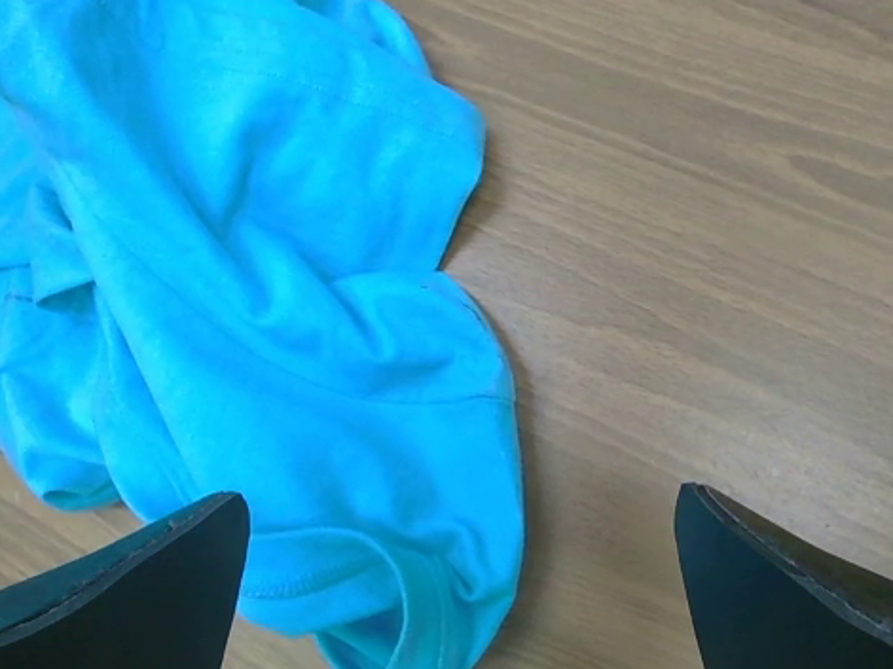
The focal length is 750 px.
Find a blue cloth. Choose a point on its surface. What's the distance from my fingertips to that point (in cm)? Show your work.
Where the fingertips would meet: at (459, 506), depth: about 14.9 cm
Blue cloth: at (167, 241), depth: about 23.7 cm
Forward = object depth - fingertip depth = 23.7 - 14.9 = 8.8 cm
Right of the fingertips: about -9.6 cm
Down from the fingertips: about -7.2 cm
Total distance = sqrt(forward^2 + right^2 + down^2) = sqrt(8.8^2 + (-9.6)^2 + (-7.2)^2) = 14.9 cm
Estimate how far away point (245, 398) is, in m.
0.239
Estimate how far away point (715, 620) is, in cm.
12.7
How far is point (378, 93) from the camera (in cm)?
25.6
